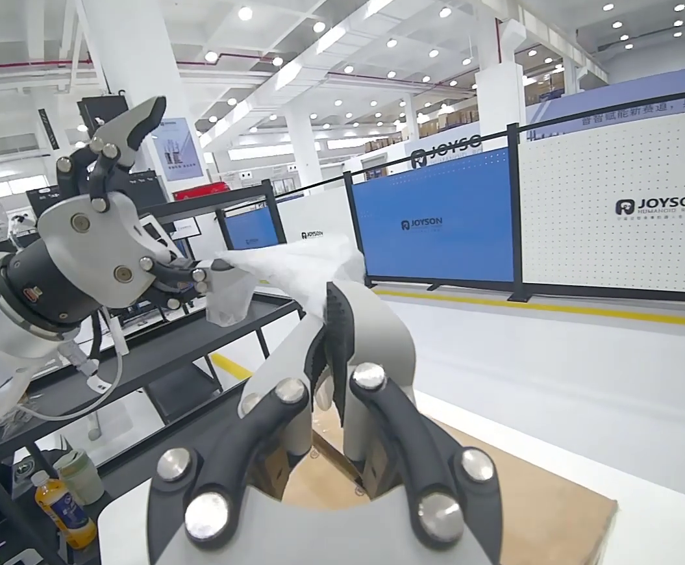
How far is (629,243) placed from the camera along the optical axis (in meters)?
1.744

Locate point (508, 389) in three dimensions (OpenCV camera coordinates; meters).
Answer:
(0.735, 0.483, 1.377)

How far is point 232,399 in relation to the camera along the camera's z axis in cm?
113.5

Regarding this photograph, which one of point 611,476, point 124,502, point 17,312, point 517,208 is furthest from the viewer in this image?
point 517,208

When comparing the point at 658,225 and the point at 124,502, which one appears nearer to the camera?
the point at 124,502

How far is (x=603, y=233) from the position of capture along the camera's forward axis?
1825mm

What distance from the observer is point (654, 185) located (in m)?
1.569

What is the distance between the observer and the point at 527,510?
0.722 ft

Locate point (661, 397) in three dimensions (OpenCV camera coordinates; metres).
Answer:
(1.223, 0.441, 1.116)

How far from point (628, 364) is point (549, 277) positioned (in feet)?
2.945

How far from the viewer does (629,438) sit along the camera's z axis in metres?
1.014

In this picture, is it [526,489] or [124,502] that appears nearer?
[526,489]

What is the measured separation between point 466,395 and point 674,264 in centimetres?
143.8

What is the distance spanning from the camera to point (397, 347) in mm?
98

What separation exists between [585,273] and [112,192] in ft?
8.074

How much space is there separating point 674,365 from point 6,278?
6.425ft

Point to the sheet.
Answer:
(297, 264)

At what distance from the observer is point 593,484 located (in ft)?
1.214
